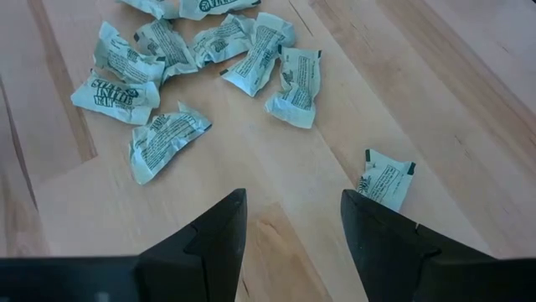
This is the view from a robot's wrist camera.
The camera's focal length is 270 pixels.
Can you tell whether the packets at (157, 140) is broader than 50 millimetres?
Nope.
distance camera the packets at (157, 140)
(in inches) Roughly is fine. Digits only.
6
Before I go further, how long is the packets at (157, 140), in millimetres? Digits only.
50
